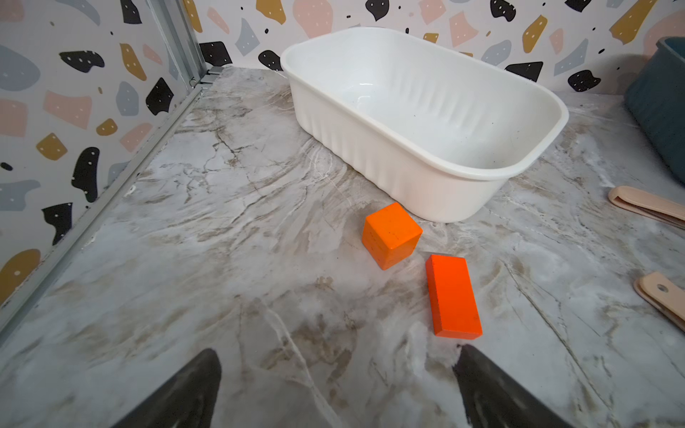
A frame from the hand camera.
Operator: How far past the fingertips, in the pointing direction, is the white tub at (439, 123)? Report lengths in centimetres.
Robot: Around 24.6 centimetres.
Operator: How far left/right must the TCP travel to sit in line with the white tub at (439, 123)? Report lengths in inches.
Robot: Right: 4.8 inches.
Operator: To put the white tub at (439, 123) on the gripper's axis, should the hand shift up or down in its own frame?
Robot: Up.
